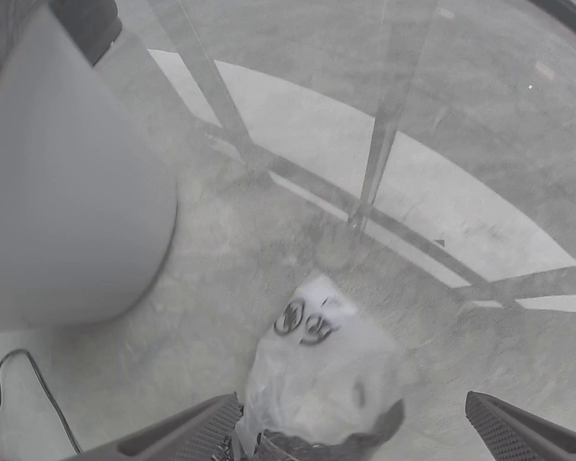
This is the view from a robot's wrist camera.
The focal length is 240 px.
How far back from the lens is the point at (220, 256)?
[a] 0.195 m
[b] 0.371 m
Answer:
[a]
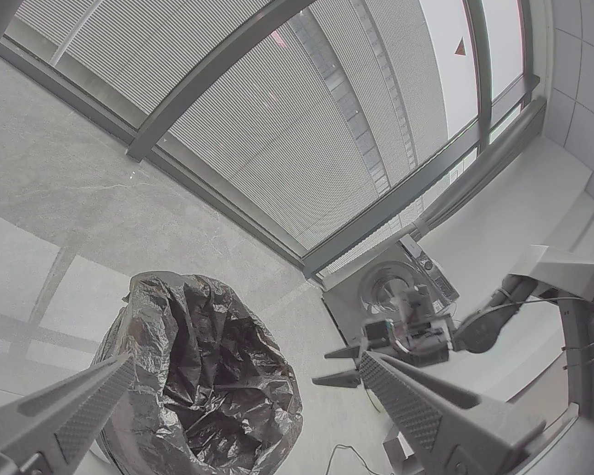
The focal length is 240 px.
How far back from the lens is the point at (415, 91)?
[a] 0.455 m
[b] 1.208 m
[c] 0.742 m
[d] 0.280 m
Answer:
[b]
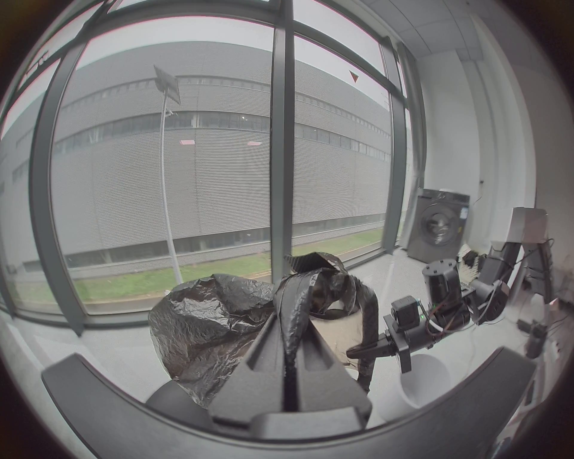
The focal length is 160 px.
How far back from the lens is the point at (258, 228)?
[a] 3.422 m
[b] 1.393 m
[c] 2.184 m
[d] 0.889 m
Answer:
[d]
